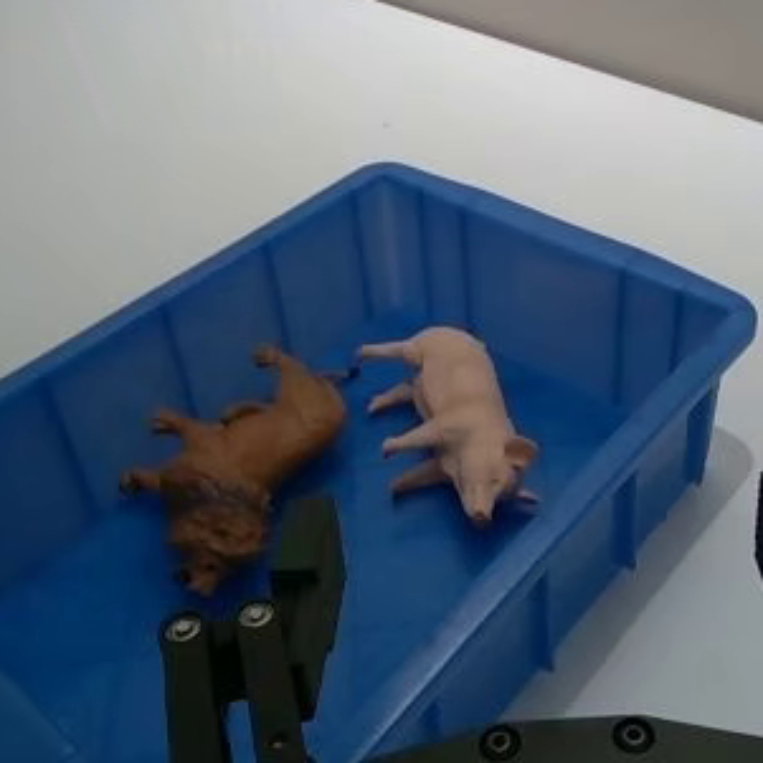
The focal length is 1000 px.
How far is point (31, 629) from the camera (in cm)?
31.4
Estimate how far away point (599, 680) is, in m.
0.303
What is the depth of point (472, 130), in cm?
58.4
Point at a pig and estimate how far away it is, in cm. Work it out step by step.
Pixel: (470, 434)
Endpoints: (384, 447), (506, 411)
Apparent size = sqrt((506 - 384)^2 + (447 - 411)^2) = 127 px
True size: about 4.4 cm
Depth = focal length * true size / apparent size = 1000 * 4.4 / 127 = 34.6 cm
